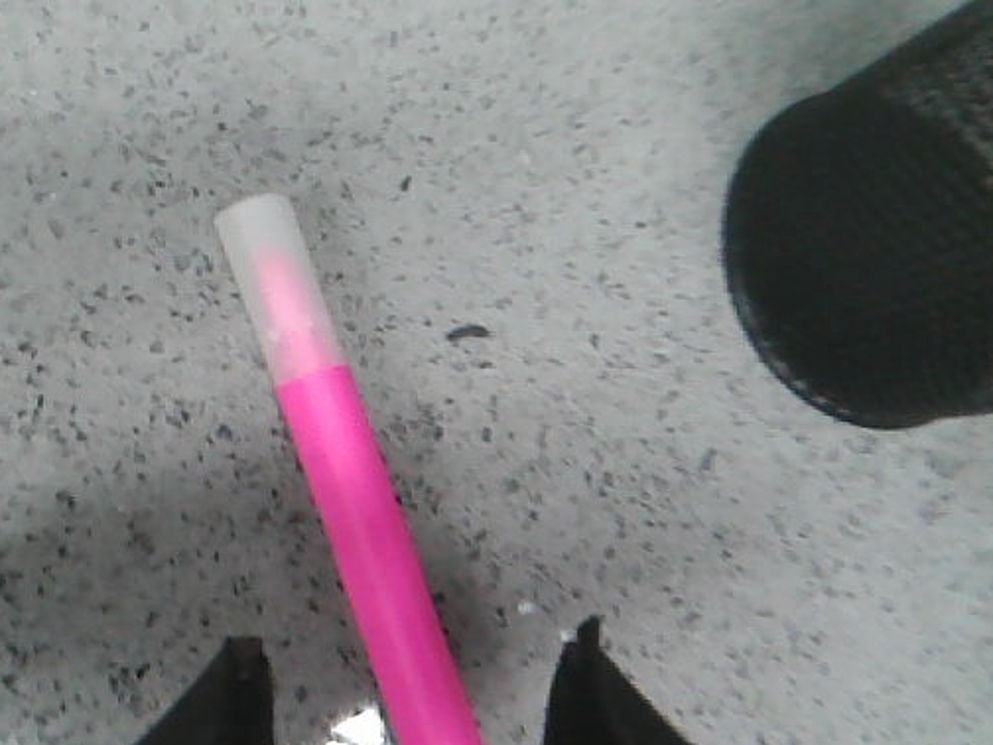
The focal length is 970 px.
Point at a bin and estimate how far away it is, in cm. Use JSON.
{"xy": [901, 237], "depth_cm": 18.2}
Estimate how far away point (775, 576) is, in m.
0.22
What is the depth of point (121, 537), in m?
0.18
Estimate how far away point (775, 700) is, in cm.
21.8
